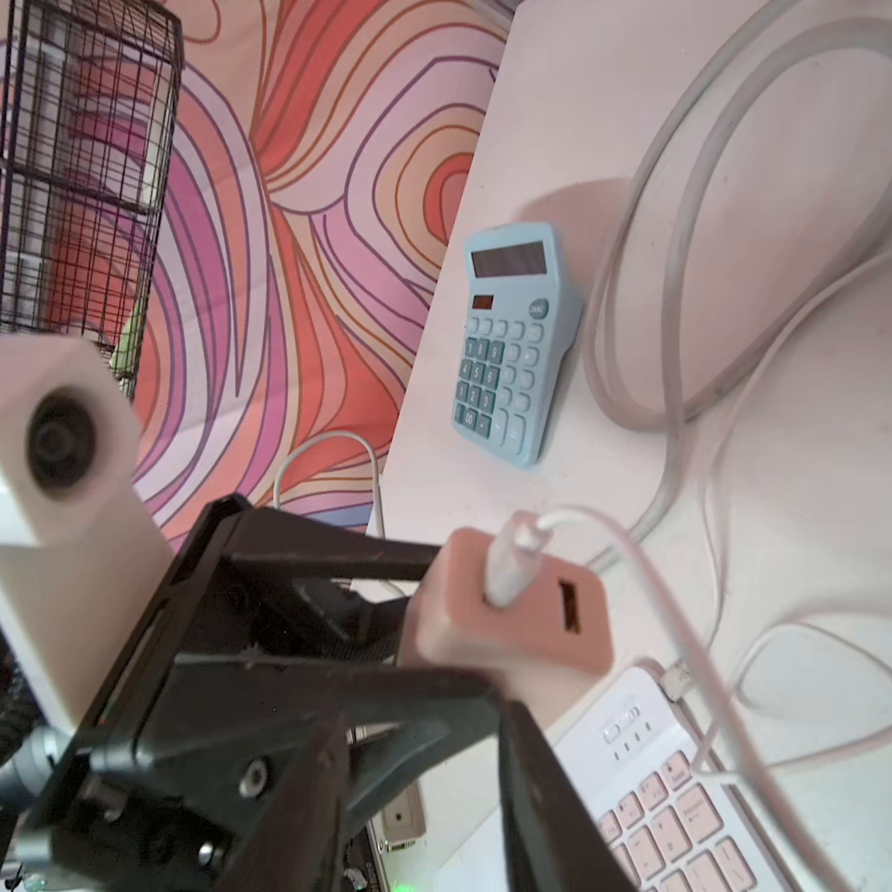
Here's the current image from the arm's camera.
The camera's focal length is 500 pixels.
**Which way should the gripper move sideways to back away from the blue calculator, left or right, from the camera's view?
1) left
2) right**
1) left

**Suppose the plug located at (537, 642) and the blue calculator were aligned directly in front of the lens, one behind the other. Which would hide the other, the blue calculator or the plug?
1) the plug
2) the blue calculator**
1) the plug

